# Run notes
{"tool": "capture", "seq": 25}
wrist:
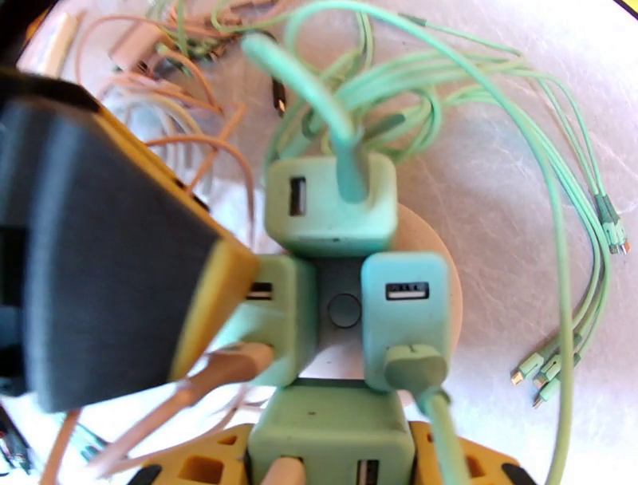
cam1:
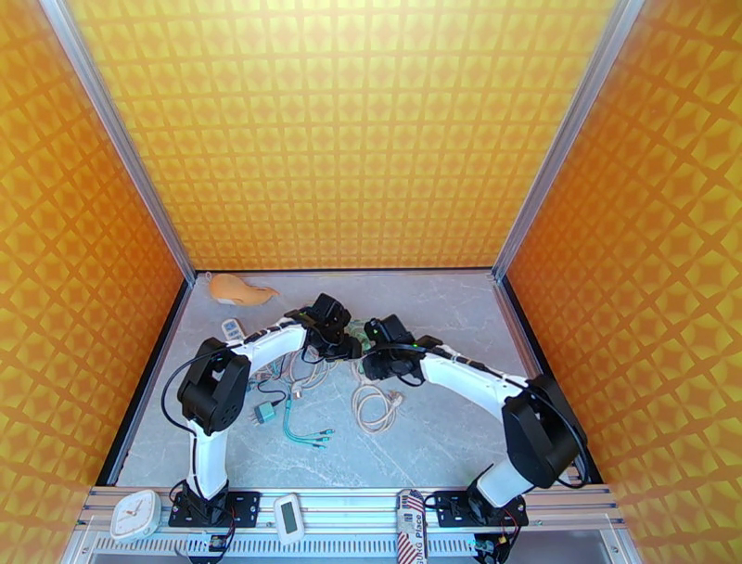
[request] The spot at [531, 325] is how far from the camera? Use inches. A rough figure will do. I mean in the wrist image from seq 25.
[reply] That's 6 inches.
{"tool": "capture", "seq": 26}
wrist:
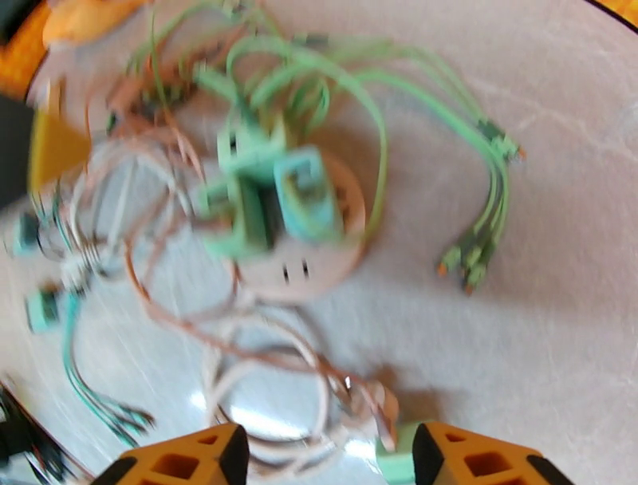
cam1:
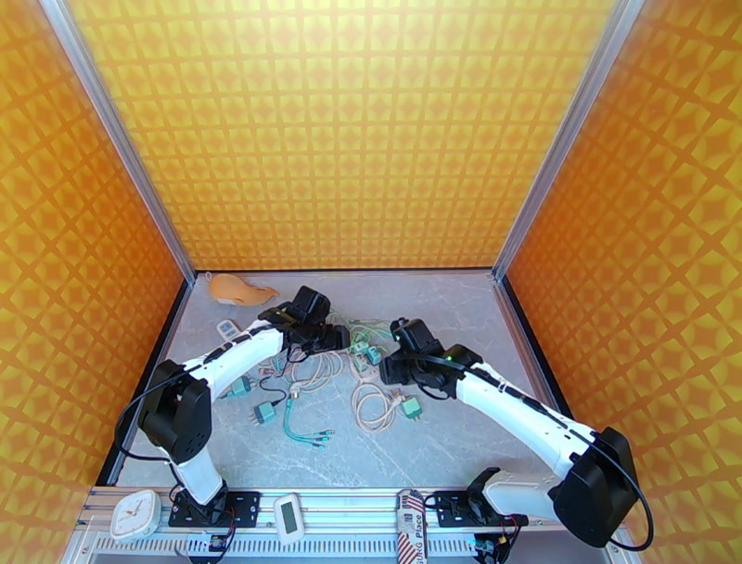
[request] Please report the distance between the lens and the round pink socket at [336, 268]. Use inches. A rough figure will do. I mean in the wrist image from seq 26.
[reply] The depth is 8 inches.
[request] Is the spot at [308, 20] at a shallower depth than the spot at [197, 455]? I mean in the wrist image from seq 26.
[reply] No
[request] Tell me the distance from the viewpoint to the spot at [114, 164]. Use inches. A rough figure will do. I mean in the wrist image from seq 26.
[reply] 11 inches from the camera.
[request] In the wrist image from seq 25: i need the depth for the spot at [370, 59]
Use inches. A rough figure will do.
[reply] Close to 7 inches.
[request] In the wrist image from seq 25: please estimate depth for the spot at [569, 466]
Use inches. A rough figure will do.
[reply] It's about 6 inches away.
